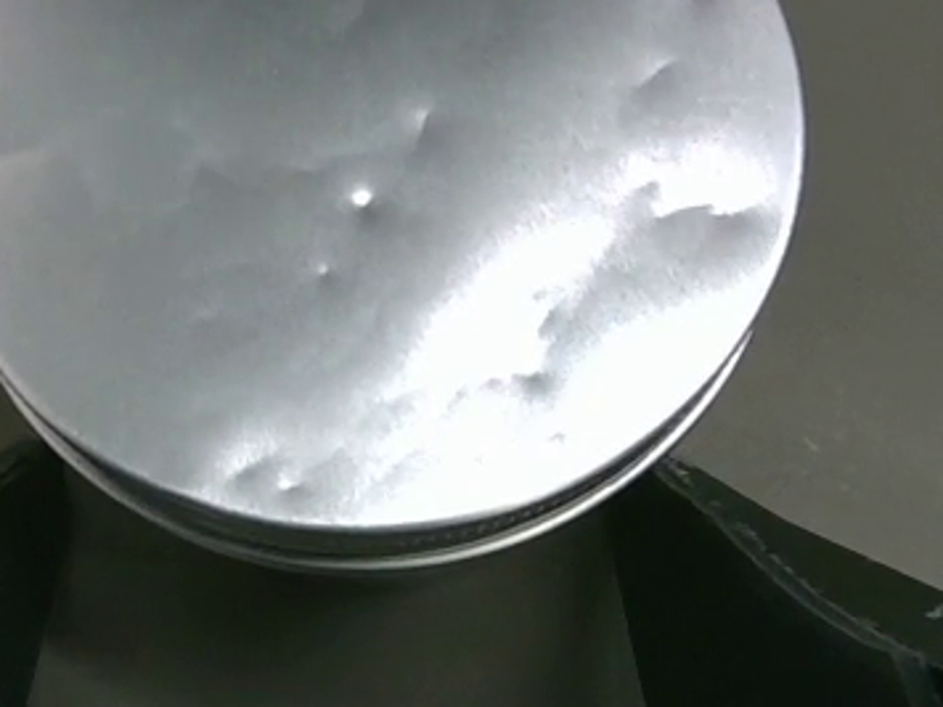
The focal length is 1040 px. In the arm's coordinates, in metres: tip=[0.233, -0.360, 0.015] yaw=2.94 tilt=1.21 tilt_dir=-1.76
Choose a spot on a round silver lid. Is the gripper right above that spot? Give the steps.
Round silver lid: at (366, 125)
Going straight down, the gripper lands at: (330, 465)
Gap right in the image ≈ 0.007 m
Gap up in the image ≈ 0.017 m
Image right, in the arm's axes = (cos(yaw), sin(yaw)) = (cos(2.94), sin(2.94)) = (-0.980, 0.200)
Image up, in the arm's axes = (-sin(yaw), cos(yaw)) = (-0.200, -0.980)
Move = gap right × image right + gap up × image up = 0.007 × (-0.980, 0.200) + 0.017 × (-0.200, -0.980) = (-0.010, -0.015) m
New position = tip + move = (0.233, -0.360) + (-0.010, -0.015) = (0.223, -0.375) m
Length of the move = √((-0.010)² + (-0.015)²) = 0.018 m
Lined up (within 0.02 m)? 0.018 < 0.02, so yes
